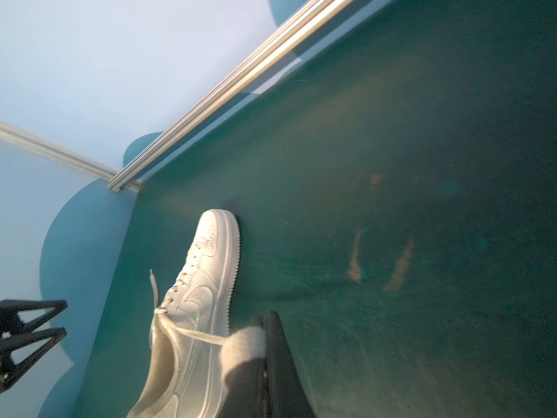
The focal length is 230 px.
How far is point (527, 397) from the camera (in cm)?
15.8
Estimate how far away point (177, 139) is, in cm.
61.2
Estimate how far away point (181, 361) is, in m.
0.28
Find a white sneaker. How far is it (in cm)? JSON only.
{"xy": [185, 391], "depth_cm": 27.3}
